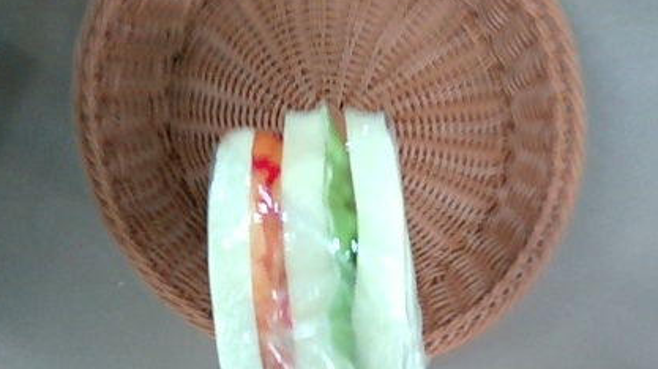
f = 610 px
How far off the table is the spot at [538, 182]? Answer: 1.8in
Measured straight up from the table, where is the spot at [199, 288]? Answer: 1.8in
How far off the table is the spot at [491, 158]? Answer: 0.6in
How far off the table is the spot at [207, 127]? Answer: 0.7in
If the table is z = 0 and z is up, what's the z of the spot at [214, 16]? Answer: 0.7in
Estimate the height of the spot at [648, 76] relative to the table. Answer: 0.0in
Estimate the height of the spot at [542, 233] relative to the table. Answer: 2.3in
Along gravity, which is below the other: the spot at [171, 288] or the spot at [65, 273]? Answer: The spot at [65, 273]
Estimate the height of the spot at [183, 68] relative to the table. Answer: 0.7in
